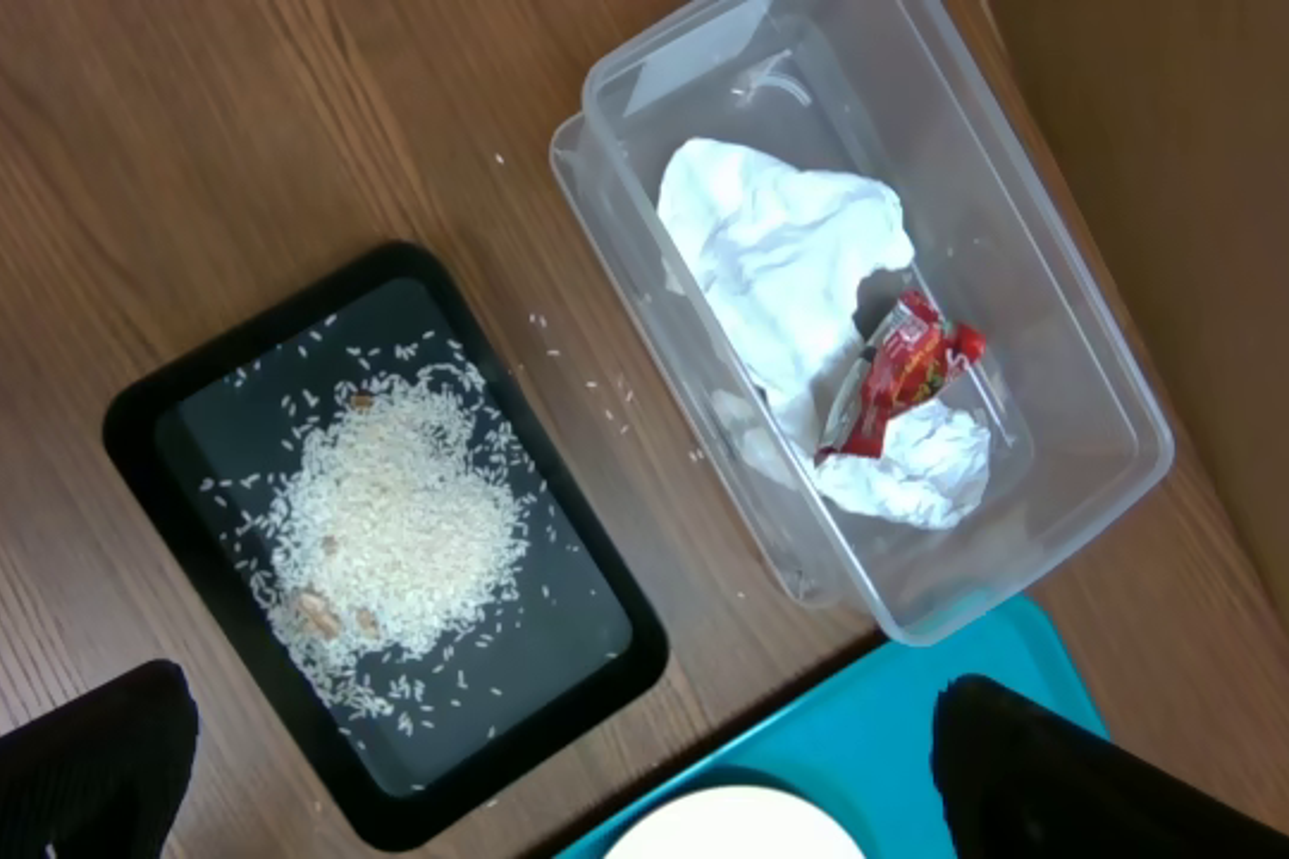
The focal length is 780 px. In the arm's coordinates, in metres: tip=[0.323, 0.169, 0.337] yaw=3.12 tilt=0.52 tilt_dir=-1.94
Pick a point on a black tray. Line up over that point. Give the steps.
Black tray: pixel (196, 421)
Spot straight below the gripper: (448, 513)
Gap right in the picture ~ -0.132 m
Gap up in the picture ~ 0.049 m
Picture right, in the arm's axes = (cos(yaw), sin(yaw)) = (cos(3.12), sin(3.12)) = (-1.000, 0.022)
Picture up, in the arm's axes = (-sin(yaw), cos(yaw)) = (-0.022, -1.000)
Move = gap right * picture right + gap up * picture up = -0.132 * (-1.000, 0.022) + 0.049 * (-0.022, -1.000) = (0.131, -0.052) m
New position = tip + move = (0.323, 0.169) + (0.131, -0.052) = (0.454, 0.117) m
Distance to move = sqrt(0.131**2 + (-0.052)**2) = 0.141 m
Lined up before moving (within 0.02 m)? 0.141 >= 0.02, so no
